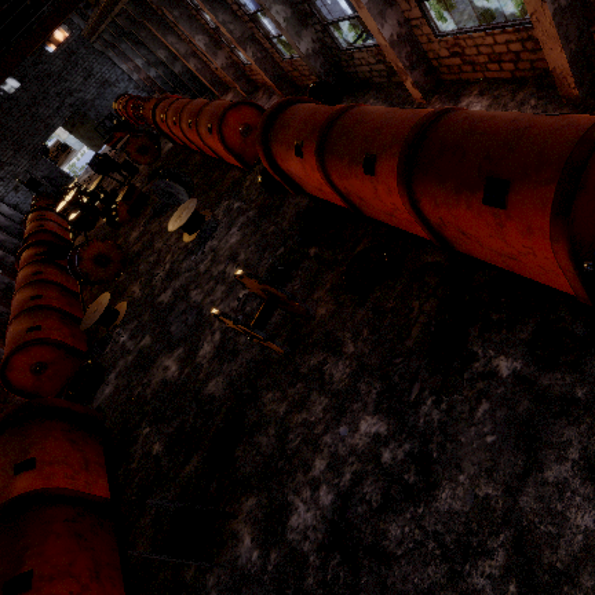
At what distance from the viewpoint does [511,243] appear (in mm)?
5924

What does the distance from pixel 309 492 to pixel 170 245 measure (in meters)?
12.7

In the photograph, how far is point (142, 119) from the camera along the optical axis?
3107 cm

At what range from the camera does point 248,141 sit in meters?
16.4

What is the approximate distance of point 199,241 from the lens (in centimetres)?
1604

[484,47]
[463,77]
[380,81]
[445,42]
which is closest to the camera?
[484,47]

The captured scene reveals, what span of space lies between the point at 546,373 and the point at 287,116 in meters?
8.84

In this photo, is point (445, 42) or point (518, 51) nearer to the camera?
point (518, 51)

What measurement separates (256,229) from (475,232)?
8736 millimetres

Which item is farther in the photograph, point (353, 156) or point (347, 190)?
point (347, 190)

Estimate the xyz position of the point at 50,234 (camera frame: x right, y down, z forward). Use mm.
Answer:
(-14937, -4038, 28793)

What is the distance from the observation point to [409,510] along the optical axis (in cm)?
639

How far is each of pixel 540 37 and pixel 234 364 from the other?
9.36 metres

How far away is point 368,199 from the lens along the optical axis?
8.99m

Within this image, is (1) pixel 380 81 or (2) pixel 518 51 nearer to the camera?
(2) pixel 518 51

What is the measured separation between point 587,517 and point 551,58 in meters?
7.28

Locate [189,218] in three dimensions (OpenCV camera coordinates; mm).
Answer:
(-3936, -3022, 16745)

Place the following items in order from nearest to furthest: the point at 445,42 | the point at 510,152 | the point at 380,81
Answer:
the point at 510,152, the point at 445,42, the point at 380,81

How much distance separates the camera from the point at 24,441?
465 inches

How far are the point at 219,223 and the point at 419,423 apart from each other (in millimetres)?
11379

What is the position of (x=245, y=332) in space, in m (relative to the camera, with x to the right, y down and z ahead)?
(-1.00, 0.66, 9.24)

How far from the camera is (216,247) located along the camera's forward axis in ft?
50.1

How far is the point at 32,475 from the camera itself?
10830 mm
